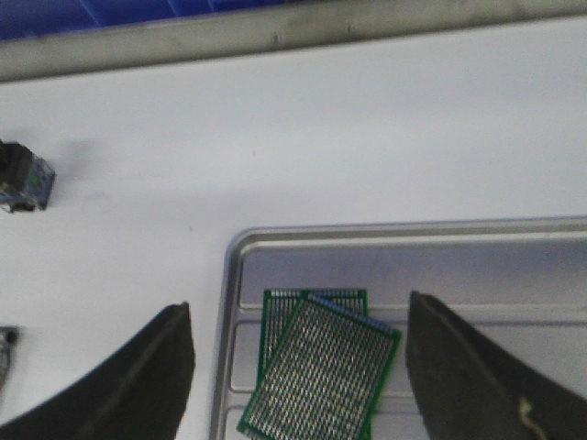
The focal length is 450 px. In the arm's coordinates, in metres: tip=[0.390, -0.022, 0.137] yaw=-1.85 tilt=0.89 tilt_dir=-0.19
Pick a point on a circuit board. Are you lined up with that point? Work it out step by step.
Circuit board: pixel (319, 379)
Going straight down, the gripper lands at: (332, 404)
Error right in the picture ≈ -0.006 m
Error up in the picture ≈ 0.012 m
Picture right, in the arm's axes = (cos(yaw), sin(yaw)) = (cos(-1.85), sin(-1.85)) = (-0.276, -0.961)
Picture up, in the arm's axes = (-sin(yaw), cos(yaw)) = (0.961, -0.276)
Move = error right · picture right + error up · picture up = -0.006 · (-0.276, -0.961) + 0.012 · (0.961, -0.276) = (0.013, 0.002) m
Target = tip + move = (0.390, -0.022) + (0.013, 0.002) = (0.403, -0.020) m
Length of the move = √(0.013² + 0.002²) = 0.013 m
Lined up (within 0.02 m)? 0.013 < 0.02, so yes
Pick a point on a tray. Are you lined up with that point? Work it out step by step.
Tray: pixel (367, 236)
Going straight down, the gripper lands at: (332, 404)
Error right in the picture ≈ 0.027 m
Error up in the picture ≈ 0.092 m
Picture right, in the arm's axes = (cos(yaw), sin(yaw)) = (cos(-1.85), sin(-1.85)) = (-0.276, -0.961)
Picture up, in the arm's axes = (-sin(yaw), cos(yaw)) = (0.961, -0.276)
Move = error right · picture right + error up · picture up = 0.027 · (-0.276, -0.961) + 0.092 · (0.961, -0.276) = (0.081, -0.051) m
Target = tip + move = (0.390, -0.022) + (0.081, -0.051) = (0.471, -0.073) m
Length of the move = √(0.081² + (-0.051)²) = 0.096 m
Lined up (within 0.02 m)? 0.096 ≥ 0.02, so no
